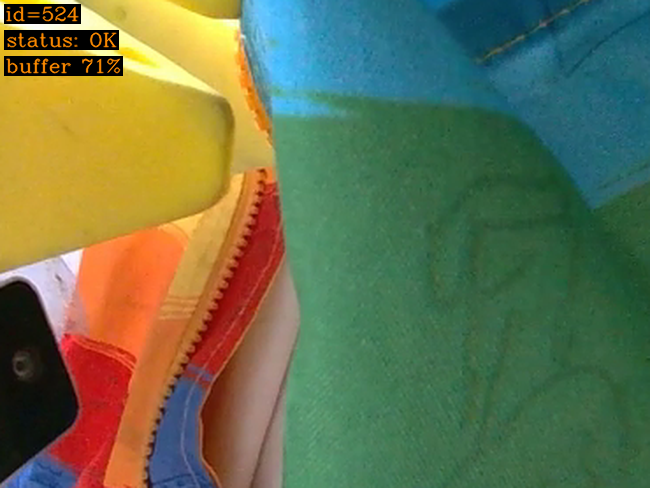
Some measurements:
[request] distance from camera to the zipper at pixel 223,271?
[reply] 20.0 centimetres
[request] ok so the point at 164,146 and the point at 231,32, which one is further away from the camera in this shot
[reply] The point at 231,32
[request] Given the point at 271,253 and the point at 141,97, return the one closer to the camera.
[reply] The point at 141,97
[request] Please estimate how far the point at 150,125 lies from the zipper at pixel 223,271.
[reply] 11.9 centimetres
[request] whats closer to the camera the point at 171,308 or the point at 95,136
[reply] The point at 95,136
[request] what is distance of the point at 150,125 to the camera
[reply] 8.3 centimetres
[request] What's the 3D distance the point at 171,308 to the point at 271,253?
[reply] 4.5 centimetres
